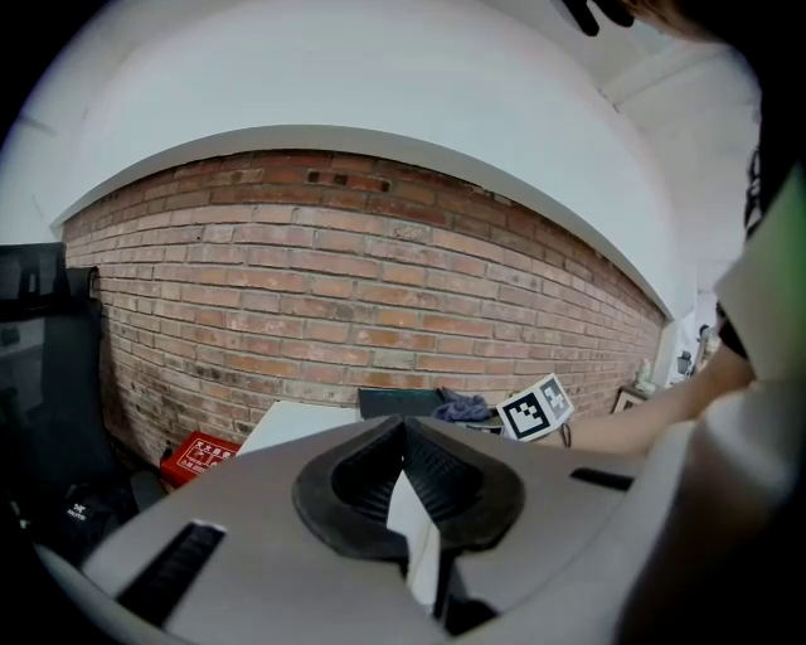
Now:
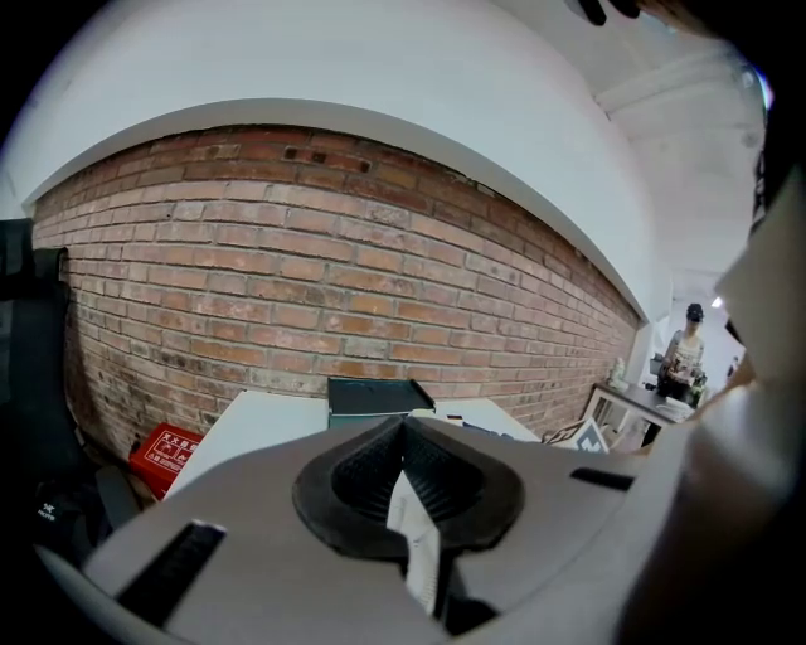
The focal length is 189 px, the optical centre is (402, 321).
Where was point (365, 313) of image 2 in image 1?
[392, 326]
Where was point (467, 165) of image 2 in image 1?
[482, 177]
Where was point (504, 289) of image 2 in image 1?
[526, 296]
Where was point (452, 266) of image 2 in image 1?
[474, 277]
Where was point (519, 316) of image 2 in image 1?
[542, 323]
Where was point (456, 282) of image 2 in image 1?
[478, 293]
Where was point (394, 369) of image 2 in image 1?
[421, 379]
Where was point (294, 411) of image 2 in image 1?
[326, 420]
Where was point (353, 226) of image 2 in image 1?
[377, 244]
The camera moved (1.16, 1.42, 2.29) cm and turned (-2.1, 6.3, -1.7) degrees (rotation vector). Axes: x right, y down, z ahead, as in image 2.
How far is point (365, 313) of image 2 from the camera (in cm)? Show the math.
Same point in image 1: (392, 326)
Lens distortion: small
With the camera's turn undone = (392, 326) rotated by (2.1, -6.3, 1.7) degrees = (371, 318)
Parallax in x = 371 − 365 = 6 px, too small to triangulate
Estimated depth ≈ 47.7 cm
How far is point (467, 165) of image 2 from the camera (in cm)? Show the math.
Same point in image 1: (482, 177)
Lens distortion: too large to triangulate
Estimated depth ≈ 39.2 cm
